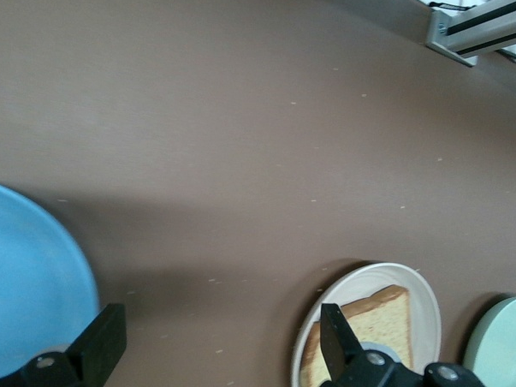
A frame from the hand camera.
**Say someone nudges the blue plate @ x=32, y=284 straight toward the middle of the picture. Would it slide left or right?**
Right.

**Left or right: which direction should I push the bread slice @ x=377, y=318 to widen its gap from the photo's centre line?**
Right.

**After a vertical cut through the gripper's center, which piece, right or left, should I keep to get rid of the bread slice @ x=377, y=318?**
Left.

